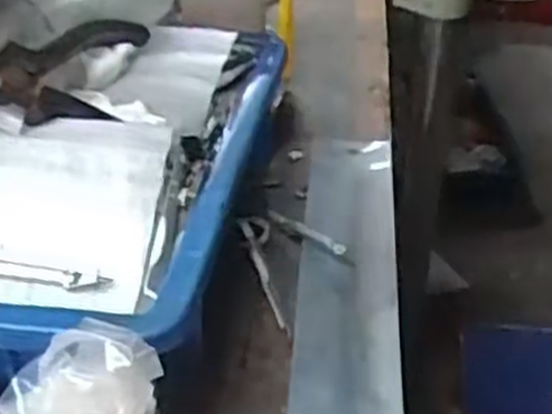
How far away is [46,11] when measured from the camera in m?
0.467

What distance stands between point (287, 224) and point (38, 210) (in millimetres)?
170

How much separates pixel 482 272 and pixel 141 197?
1.175 metres

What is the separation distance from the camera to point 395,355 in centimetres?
43.1

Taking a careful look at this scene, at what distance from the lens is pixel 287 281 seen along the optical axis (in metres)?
0.491

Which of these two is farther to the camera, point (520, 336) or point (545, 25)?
point (545, 25)

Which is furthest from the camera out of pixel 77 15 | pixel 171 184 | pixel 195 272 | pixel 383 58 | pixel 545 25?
pixel 545 25

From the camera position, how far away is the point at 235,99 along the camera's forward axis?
1.756 ft

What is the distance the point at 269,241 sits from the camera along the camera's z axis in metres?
0.514

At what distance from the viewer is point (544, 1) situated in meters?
2.374

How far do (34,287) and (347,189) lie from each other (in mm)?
238

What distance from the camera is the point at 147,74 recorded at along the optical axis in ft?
1.617

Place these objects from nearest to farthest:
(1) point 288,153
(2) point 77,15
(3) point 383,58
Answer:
(2) point 77,15 < (1) point 288,153 < (3) point 383,58

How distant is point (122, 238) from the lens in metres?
0.375

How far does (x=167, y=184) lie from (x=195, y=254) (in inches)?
1.97

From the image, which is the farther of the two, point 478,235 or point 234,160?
point 478,235

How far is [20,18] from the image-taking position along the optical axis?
45.0 cm

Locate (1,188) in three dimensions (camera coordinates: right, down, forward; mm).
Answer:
(-118, -8, 391)

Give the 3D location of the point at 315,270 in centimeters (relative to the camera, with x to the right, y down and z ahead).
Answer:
(2.1, 3.4, 47.7)

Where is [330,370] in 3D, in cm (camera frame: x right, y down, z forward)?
(2.6, 7.7, 41.9)

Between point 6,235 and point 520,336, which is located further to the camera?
point 520,336

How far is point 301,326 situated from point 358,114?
251 mm

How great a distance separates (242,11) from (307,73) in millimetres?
74
